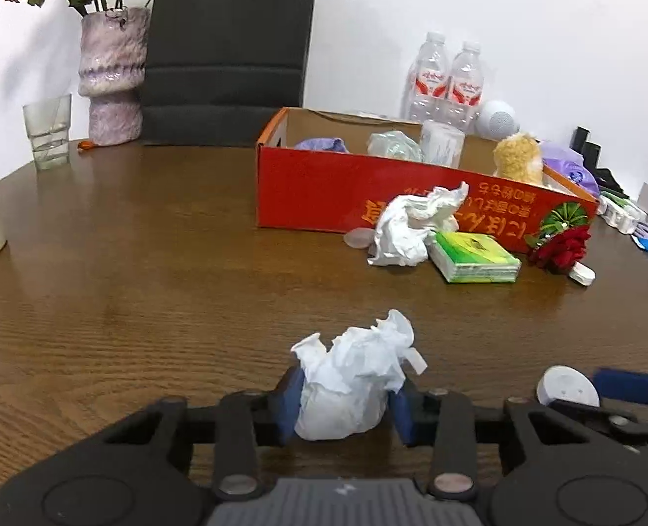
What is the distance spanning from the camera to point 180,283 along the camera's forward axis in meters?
0.229

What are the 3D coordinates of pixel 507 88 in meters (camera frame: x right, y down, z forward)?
(0.342, -0.342, 0.583)

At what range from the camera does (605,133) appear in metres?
0.608

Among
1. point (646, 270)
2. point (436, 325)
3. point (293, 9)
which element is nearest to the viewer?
point (436, 325)

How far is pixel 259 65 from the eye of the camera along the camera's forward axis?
47.3 centimetres

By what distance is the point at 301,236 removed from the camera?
0.972ft

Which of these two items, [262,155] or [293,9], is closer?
[262,155]

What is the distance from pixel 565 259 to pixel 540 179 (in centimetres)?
11.8

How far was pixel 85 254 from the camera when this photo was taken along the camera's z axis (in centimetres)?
24.7

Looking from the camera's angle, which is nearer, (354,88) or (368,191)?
(368,191)

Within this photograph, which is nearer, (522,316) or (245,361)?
(245,361)

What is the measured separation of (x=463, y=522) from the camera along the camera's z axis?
0.045 m

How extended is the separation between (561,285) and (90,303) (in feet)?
1.214

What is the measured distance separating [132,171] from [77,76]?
1.275 feet

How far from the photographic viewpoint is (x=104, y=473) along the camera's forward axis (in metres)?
0.054

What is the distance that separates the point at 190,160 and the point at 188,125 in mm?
99

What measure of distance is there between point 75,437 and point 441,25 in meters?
0.718

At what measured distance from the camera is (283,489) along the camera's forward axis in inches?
2.18

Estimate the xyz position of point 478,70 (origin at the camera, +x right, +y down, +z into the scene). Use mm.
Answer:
(260, -342, 536)

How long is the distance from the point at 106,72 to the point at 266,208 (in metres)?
0.431

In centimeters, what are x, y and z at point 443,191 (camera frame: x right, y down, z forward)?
(8.5, -5.3, 25.4)

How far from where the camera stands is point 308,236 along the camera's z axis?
0.298m

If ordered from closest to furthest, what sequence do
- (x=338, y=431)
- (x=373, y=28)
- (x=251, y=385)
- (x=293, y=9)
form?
1. (x=338, y=431)
2. (x=251, y=385)
3. (x=293, y=9)
4. (x=373, y=28)
